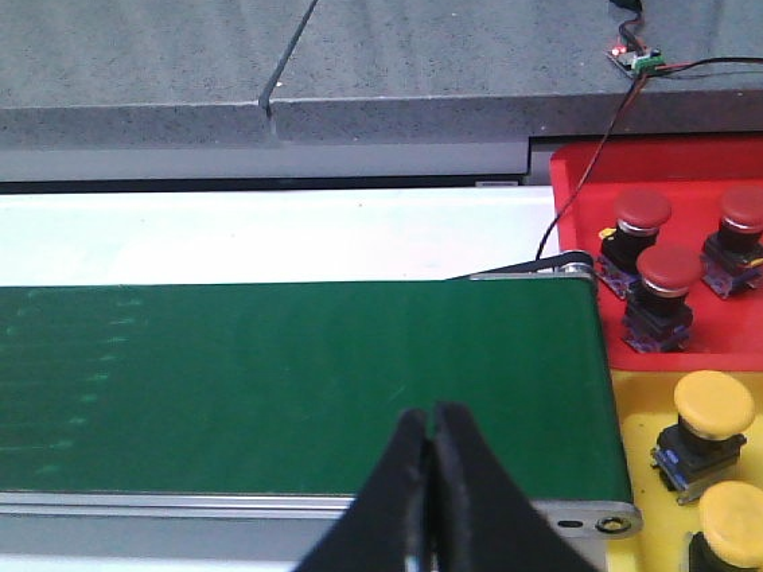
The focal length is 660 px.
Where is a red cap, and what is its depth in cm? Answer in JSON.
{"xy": [641, 206], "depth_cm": 44.1}
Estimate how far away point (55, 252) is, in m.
0.58
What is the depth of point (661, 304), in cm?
41.0
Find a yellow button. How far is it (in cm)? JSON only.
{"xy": [746, 525], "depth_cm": 28.4}
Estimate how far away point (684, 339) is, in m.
0.43
